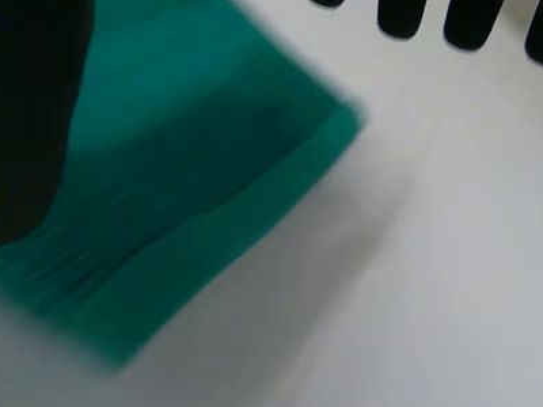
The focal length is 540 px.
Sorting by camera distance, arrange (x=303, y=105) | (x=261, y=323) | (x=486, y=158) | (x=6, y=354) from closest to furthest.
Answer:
(x=6, y=354), (x=261, y=323), (x=303, y=105), (x=486, y=158)

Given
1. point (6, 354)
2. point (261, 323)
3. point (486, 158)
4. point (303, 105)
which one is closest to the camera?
point (6, 354)

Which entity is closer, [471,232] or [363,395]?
[363,395]

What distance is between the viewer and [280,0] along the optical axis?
0.34 meters

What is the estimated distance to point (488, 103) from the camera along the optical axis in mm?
465

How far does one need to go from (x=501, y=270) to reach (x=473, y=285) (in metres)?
0.04

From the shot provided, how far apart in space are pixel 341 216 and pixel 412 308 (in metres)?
0.06

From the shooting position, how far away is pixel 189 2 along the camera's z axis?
278mm

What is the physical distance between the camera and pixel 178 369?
176 millimetres

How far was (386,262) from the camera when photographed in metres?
0.26

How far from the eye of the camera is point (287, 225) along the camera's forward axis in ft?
0.78

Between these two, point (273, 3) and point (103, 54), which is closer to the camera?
point (103, 54)

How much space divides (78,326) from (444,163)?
266mm

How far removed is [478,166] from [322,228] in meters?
0.19

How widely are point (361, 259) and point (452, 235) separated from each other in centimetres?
8.8

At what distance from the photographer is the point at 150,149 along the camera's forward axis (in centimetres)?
21.9

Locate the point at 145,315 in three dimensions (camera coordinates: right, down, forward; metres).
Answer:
(-0.041, 0.037, 0.179)

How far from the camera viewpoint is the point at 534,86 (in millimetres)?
572

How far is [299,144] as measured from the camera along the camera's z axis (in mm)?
272

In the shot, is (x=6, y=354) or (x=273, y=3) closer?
(x=6, y=354)

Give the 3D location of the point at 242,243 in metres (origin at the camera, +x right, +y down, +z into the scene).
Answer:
(-0.011, 0.016, 0.217)

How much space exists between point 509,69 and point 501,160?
0.19 metres

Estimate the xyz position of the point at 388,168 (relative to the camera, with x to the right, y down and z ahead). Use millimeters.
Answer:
(69, -20, 309)
